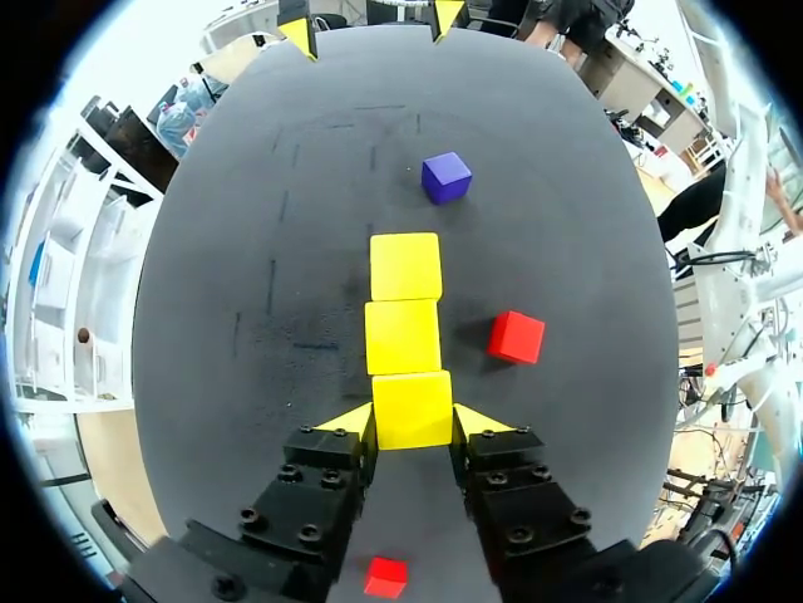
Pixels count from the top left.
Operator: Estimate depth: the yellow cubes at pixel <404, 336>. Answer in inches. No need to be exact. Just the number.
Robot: 4
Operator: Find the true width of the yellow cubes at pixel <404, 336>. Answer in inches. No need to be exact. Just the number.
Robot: 1
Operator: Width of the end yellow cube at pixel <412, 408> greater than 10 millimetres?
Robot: yes
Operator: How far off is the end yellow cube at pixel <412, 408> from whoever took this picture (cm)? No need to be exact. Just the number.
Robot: 10
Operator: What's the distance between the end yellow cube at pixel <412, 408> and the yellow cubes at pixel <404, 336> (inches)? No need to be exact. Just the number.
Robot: 1
